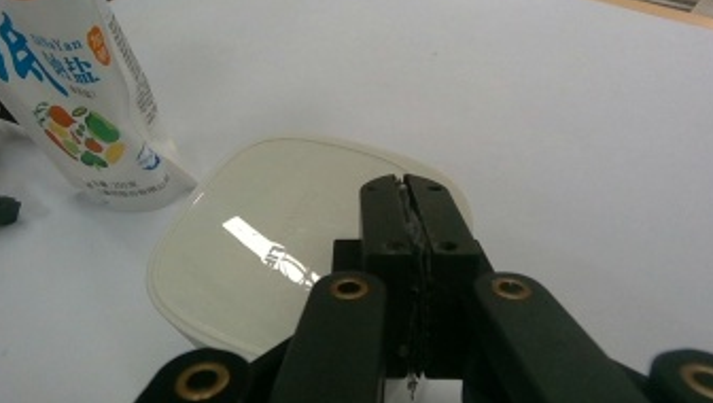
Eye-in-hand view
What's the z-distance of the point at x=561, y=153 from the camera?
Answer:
Its depth is about 284 mm.
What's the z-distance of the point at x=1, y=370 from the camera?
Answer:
Its depth is about 243 mm.
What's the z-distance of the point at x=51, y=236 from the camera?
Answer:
Its depth is about 296 mm.
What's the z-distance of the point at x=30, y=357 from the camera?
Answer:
Its depth is about 246 mm.
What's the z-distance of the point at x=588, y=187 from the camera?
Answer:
Its depth is about 267 mm.
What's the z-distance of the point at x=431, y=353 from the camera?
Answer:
Its depth is about 83 mm.
